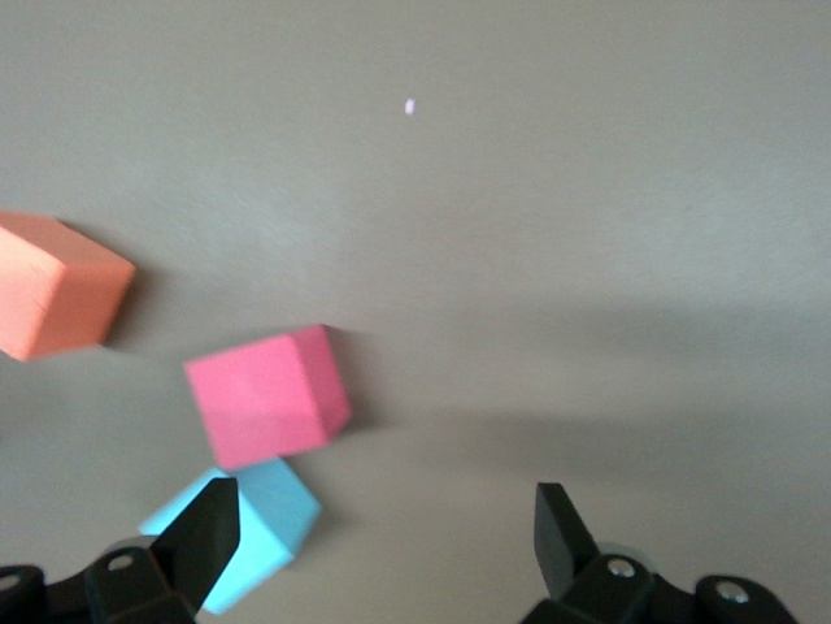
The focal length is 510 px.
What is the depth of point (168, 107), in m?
0.307
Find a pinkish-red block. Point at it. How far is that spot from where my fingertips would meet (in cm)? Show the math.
Where the fingertips would meet: pixel (388, 508), depth ≈ 16.4 cm
Pinkish-red block: pixel (269, 395), depth ≈ 25.8 cm
Forward = object depth − fingertip depth = 25.8 − 16.4 = 9.4 cm
Right of the fingertips ≈ -6.7 cm
Down from the fingertips ≈ -2.2 cm
Distance = √(forward² + right² + down²) = √(9.4² + (-6.7)² + (-2.2)²) = 11.8 cm
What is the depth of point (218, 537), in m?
0.136
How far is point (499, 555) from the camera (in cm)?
32.0
